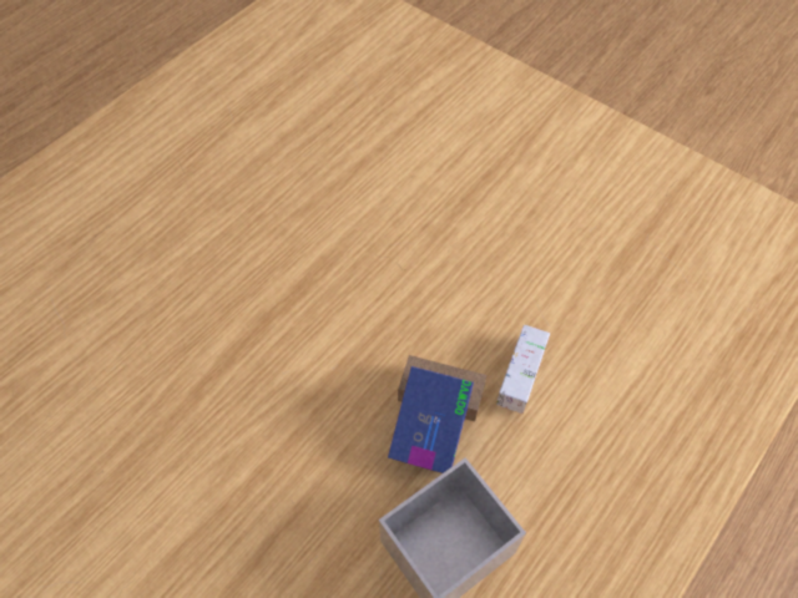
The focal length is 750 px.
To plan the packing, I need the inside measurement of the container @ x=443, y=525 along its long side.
7.0 cm
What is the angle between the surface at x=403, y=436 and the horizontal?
27 degrees
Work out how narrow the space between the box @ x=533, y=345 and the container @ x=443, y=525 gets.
7.3 cm
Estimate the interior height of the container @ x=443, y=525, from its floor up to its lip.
5.4 cm
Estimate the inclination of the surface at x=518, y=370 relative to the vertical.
90 degrees
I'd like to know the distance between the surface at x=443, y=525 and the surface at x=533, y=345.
16.2 cm
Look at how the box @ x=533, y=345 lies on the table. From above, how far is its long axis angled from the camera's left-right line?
68 degrees
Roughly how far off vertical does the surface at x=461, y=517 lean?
90 degrees
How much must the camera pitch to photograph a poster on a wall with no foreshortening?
58 degrees
